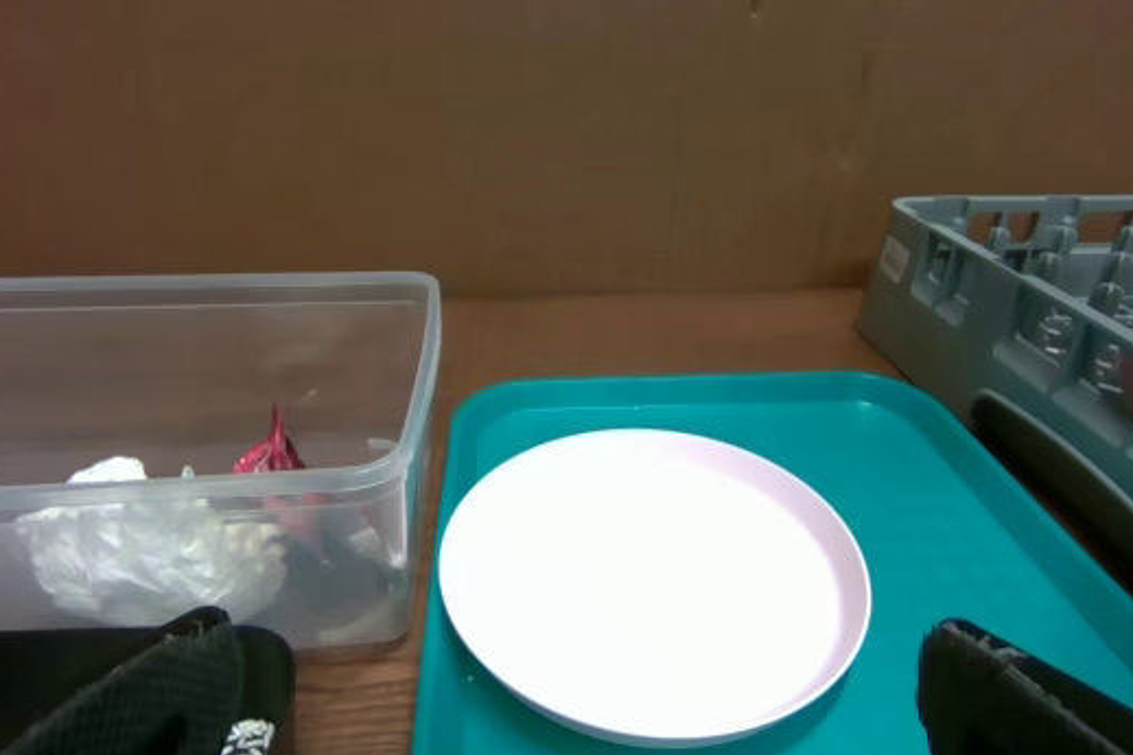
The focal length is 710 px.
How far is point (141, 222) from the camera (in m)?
0.55
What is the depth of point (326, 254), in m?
0.57
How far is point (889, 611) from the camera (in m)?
0.31
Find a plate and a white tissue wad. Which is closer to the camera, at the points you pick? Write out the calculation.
Plate: pixel (657, 598), depth: about 31.2 cm
White tissue wad: pixel (136, 561), depth: about 24.4 cm
Comparison: 24.4 < 31.2
Answer: white tissue wad
